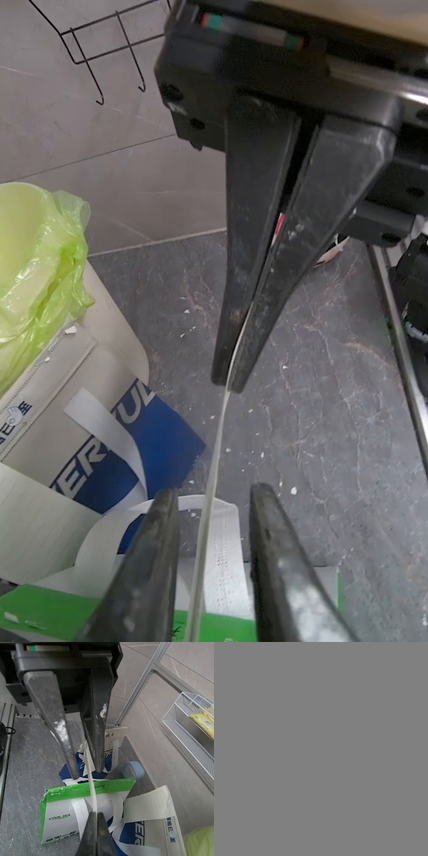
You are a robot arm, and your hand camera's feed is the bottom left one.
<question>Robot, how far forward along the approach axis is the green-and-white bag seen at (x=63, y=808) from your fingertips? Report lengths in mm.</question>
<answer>About 100 mm</answer>
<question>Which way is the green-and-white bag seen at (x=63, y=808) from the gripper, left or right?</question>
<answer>Left</answer>
